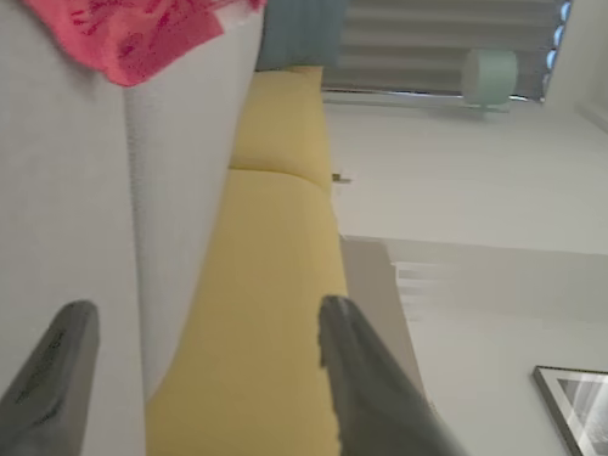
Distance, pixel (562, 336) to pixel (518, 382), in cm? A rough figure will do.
Just about 36 cm.
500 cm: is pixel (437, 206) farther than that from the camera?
No
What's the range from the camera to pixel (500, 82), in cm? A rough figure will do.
Looks like 342 cm.
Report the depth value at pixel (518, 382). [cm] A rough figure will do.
About 199 cm from the camera.
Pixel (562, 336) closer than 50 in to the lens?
No
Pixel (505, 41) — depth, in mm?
That's 3890 mm.
